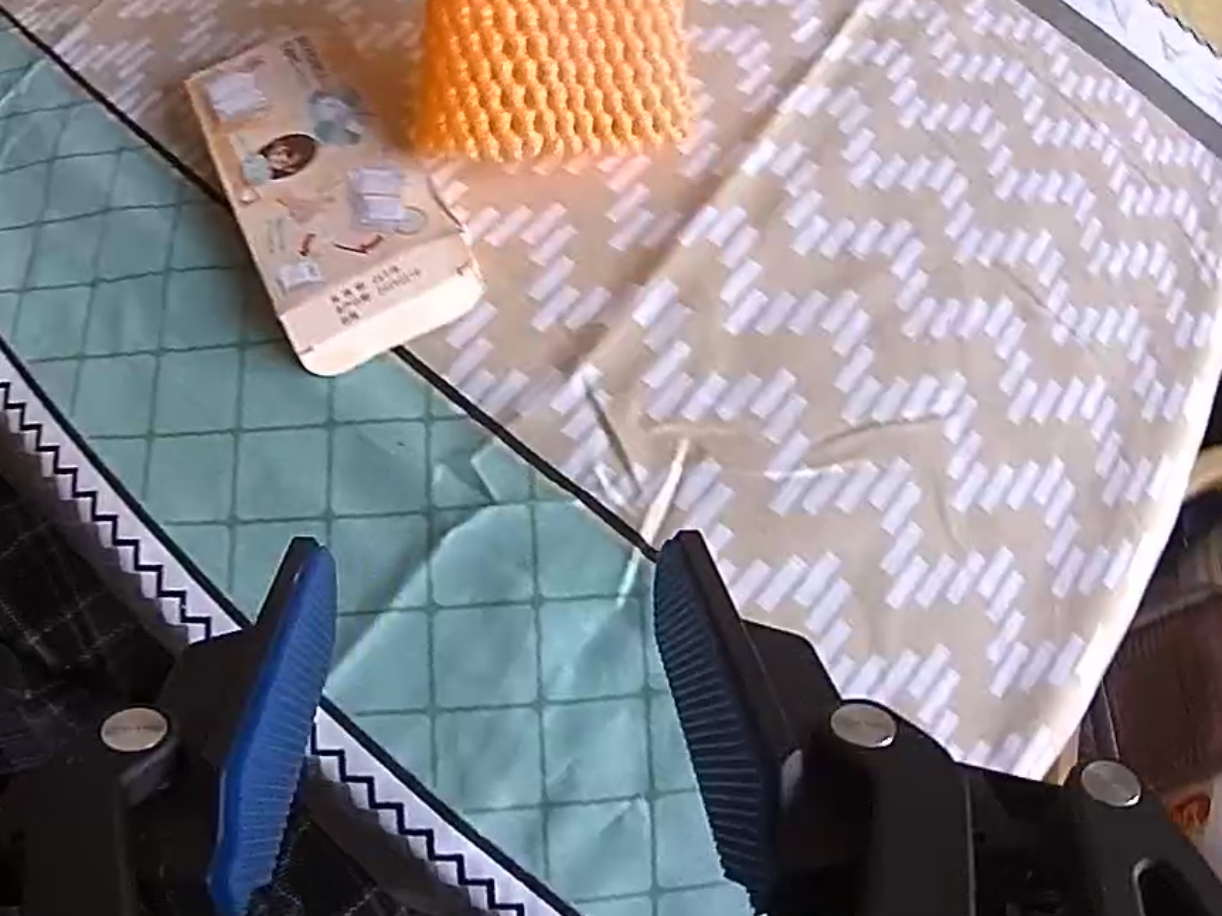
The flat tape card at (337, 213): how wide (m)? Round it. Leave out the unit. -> 0.06
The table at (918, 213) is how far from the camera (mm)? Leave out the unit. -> 253
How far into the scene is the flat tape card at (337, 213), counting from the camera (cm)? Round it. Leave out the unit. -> 25
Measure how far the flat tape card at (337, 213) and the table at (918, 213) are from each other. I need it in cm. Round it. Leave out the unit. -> 18
